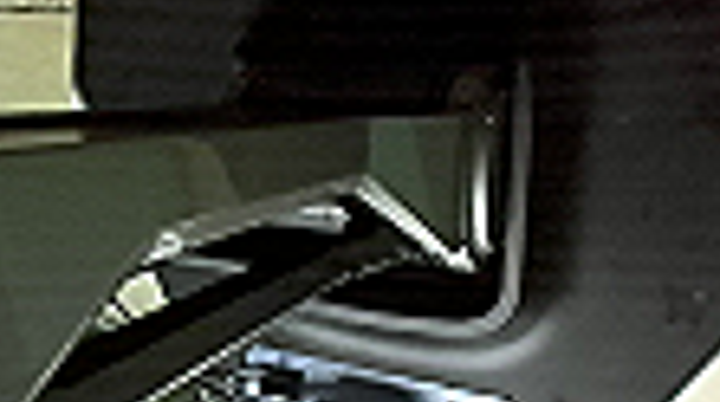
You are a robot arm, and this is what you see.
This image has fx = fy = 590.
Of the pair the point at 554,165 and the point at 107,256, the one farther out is the point at 554,165.
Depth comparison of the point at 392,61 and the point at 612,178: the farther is the point at 392,61.
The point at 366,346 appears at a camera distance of 19 inches.
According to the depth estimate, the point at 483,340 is 16 inches from the camera.
